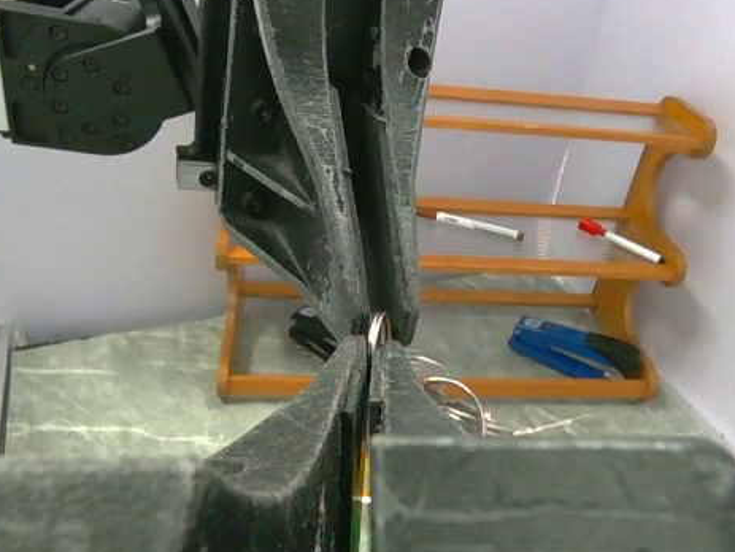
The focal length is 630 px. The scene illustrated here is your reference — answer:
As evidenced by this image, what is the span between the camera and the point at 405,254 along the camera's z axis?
0.164 metres

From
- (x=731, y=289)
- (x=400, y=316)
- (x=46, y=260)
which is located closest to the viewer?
(x=400, y=316)

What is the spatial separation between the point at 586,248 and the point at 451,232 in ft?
0.509

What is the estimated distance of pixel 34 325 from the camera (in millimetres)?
746

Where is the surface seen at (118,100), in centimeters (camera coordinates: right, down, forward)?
(-10.4, -7.3, 26.5)

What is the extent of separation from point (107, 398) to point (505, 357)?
1.489ft

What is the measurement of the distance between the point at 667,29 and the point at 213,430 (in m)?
0.664

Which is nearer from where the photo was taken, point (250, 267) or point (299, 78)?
point (299, 78)

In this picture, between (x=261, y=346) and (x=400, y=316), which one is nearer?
(x=400, y=316)

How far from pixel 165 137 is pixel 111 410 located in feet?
0.954

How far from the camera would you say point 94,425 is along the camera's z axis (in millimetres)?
631

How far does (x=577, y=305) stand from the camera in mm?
852

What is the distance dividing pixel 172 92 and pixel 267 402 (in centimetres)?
46.2

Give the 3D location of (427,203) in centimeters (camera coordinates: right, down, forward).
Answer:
(7.2, -8.5, 73.4)

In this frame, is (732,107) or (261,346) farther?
(261,346)

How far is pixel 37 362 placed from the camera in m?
0.696

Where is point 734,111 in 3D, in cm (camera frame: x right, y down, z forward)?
(38.1, -17.1, 62.7)

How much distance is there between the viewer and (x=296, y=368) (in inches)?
28.23

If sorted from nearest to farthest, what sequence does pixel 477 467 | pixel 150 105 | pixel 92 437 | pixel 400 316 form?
pixel 477 467
pixel 400 316
pixel 150 105
pixel 92 437

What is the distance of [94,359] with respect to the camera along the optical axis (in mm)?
707

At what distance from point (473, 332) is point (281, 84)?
0.665 meters

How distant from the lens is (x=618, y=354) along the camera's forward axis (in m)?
0.706

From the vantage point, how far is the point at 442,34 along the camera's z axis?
71.9cm
